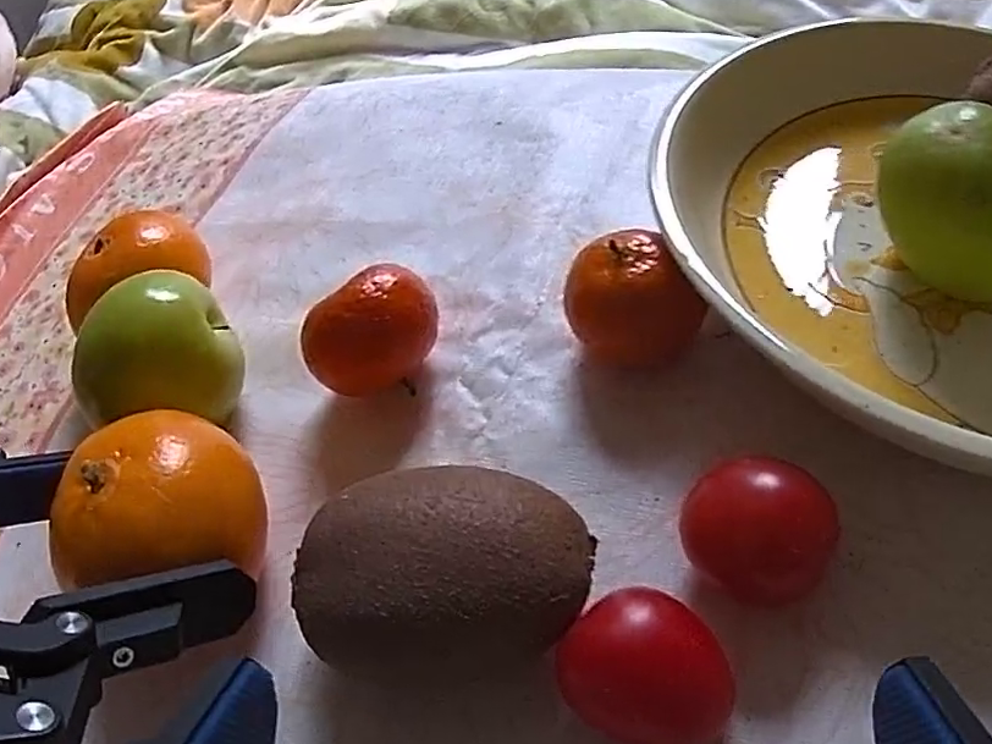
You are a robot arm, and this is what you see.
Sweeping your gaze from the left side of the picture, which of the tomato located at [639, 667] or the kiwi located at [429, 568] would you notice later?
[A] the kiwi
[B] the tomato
B
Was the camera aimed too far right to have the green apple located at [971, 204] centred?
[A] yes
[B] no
B
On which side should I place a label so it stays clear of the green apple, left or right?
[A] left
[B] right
A
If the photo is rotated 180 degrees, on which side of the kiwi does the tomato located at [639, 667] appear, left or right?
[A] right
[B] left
B
